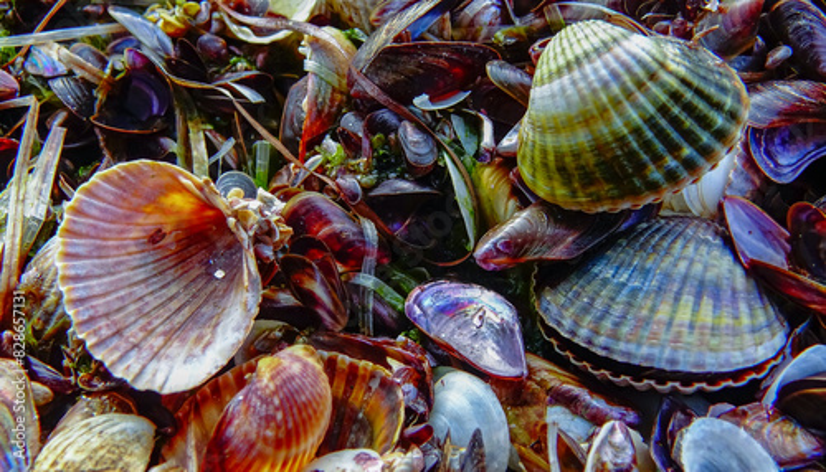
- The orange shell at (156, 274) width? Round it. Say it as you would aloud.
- Three centimetres.
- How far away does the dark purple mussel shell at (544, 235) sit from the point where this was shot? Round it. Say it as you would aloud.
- Eight centimetres.
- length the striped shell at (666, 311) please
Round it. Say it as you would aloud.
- Three centimetres.
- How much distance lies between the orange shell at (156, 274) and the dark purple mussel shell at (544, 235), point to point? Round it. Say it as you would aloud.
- Five centimetres.
